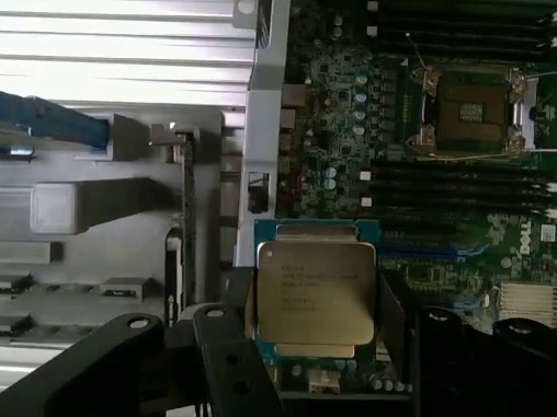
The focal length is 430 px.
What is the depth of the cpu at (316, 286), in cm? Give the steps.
True span ≈ 4.3 cm
Opposite edges: (316, 357), (317, 222)
Apparent span = √((317 - 316)² + (357 - 222)²) = 135 px
Distance = focal length · true span / apparent span = 430 · 4.3 / 135 = 13.7 cm
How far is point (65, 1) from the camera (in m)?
0.390
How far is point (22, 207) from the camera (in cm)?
37.1
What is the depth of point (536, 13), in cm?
35.4
